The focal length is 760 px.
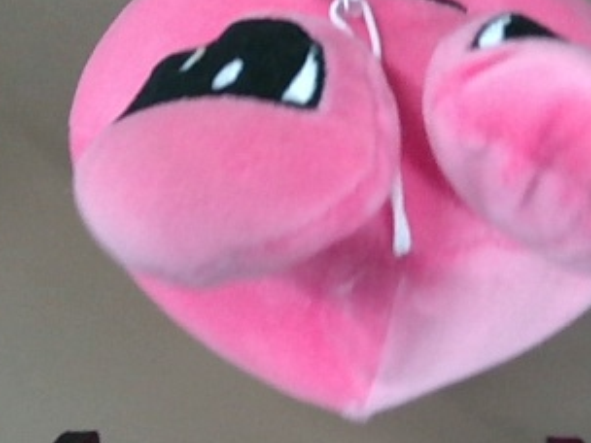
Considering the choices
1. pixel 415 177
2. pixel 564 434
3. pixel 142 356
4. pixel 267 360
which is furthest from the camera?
pixel 142 356

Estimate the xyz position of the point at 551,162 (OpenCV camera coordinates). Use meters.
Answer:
(0.042, -0.010, 0.119)

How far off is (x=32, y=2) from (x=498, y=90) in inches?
9.88

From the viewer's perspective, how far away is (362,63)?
13.5cm

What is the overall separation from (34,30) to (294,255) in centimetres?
24.1

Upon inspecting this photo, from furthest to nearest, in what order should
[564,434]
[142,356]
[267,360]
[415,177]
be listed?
[142,356] → [564,434] → [267,360] → [415,177]

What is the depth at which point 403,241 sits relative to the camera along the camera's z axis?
0.562 ft

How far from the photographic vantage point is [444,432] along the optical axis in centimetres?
34.8

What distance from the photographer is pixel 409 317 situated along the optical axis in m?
0.183

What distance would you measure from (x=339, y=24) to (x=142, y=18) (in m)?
0.079

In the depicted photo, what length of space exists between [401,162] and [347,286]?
3.5 centimetres

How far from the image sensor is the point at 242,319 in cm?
20.1

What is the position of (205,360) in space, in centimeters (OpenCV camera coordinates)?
(-4.0, 6.3, 35.7)

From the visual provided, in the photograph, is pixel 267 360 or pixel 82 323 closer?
pixel 267 360

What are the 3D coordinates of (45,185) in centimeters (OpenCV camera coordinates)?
(-10.8, -1.6, 34.3)

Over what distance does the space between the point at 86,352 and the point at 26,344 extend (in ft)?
0.095

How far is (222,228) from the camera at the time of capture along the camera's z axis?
0.391ft

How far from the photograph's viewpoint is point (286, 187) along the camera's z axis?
11.8 centimetres

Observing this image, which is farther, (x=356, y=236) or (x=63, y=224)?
(x=63, y=224)

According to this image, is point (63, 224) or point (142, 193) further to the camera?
point (63, 224)

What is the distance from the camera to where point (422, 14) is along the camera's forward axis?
0.163m

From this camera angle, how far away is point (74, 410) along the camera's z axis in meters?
0.377
